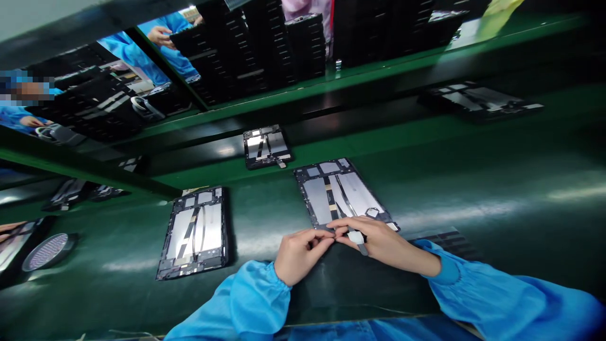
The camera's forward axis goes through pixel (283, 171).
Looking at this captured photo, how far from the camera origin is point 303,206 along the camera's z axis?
0.372 m

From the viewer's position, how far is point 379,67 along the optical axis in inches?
30.03

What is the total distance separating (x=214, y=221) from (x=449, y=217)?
509mm

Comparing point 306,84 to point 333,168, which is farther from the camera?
point 306,84

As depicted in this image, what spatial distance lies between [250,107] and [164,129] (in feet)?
1.883

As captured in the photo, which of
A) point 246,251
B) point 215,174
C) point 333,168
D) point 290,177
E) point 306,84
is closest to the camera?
point 246,251

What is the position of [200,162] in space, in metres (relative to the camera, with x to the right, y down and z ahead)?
(-0.342, -0.052, 0.622)

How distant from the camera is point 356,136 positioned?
1.610 ft

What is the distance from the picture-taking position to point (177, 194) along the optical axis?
48.9 centimetres

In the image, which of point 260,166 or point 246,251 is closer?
point 246,251

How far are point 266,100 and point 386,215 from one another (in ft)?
2.844

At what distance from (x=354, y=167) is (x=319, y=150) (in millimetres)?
138

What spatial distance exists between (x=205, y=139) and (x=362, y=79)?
0.871 meters

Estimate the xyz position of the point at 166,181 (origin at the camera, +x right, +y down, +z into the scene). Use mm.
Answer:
(-431, 47, 552)

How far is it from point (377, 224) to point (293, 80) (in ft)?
3.141

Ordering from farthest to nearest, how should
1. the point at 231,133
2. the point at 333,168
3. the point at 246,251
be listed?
1. the point at 231,133
2. the point at 333,168
3. the point at 246,251

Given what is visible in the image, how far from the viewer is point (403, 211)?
321 millimetres

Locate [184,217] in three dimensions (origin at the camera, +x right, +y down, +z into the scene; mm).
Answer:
(-265, 162, 400)

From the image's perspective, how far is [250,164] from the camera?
0.476 meters

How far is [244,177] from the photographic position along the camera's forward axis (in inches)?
18.94

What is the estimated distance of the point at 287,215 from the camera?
1.201 ft

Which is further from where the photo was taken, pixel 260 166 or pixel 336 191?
pixel 260 166

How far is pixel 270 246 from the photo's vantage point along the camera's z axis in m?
0.328
